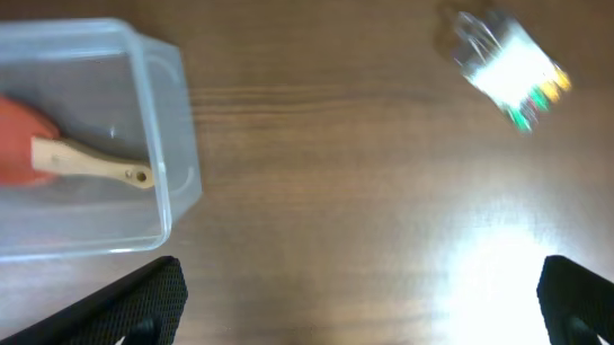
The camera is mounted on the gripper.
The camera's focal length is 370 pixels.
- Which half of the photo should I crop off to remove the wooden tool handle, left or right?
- Left.
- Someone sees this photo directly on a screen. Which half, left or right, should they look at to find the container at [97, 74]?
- Left.
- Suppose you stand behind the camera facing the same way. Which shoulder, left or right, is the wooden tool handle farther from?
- Right.
